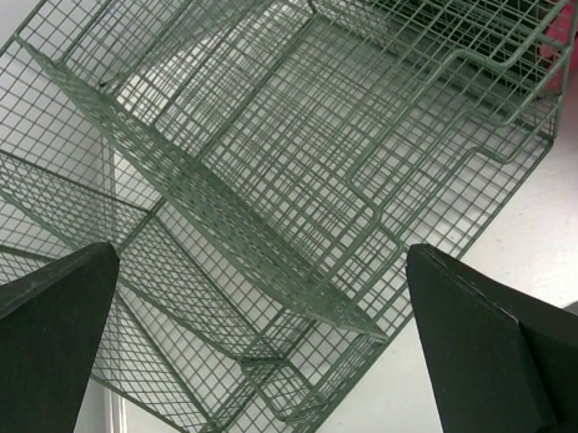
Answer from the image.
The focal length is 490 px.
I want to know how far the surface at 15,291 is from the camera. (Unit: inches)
Close to 4.0 inches.
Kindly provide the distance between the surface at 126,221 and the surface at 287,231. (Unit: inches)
About 8.4 inches.
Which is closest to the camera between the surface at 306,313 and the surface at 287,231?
The surface at 306,313, by the look of it.
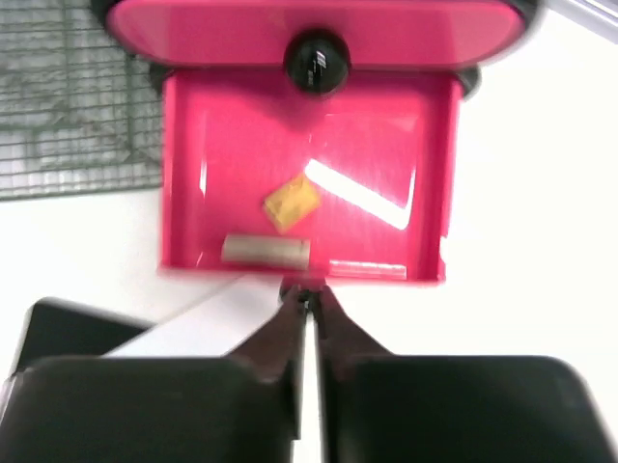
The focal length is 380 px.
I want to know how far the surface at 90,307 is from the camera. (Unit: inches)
Close to 12.1 inches.
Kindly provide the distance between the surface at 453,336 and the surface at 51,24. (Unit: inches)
About 17.0 inches.
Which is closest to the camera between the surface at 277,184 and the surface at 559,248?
The surface at 277,184, by the look of it.
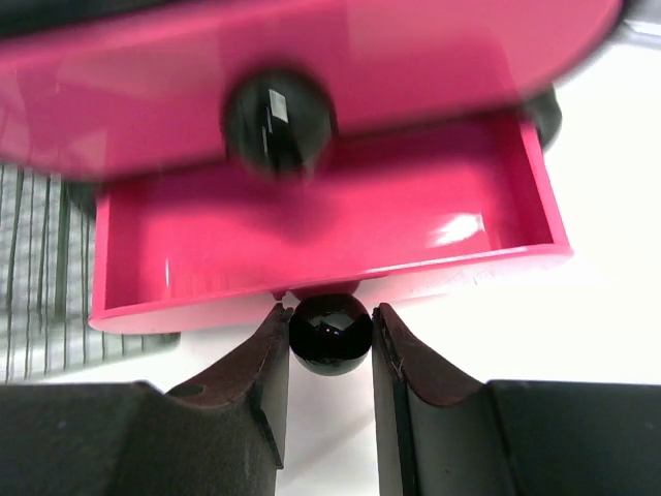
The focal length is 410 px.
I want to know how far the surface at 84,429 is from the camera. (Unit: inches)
Close to 1.3 inches.
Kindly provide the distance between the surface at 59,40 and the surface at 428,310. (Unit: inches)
About 7.9 inches.
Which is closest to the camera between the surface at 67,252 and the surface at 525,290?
The surface at 525,290, by the look of it.
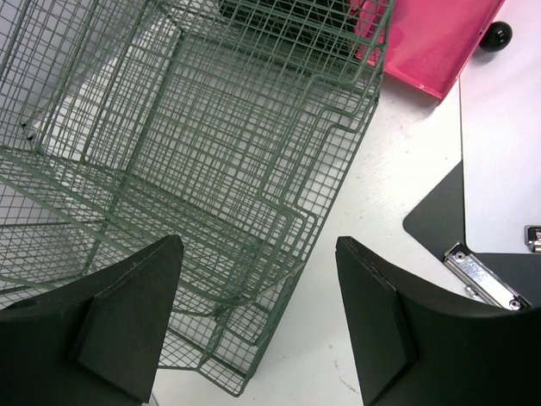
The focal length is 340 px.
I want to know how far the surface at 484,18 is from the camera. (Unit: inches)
Close to 14.9 inches.
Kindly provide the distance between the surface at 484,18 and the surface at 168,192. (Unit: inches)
About 17.5 inches.
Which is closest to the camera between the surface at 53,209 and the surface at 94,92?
The surface at 53,209, by the look of it.
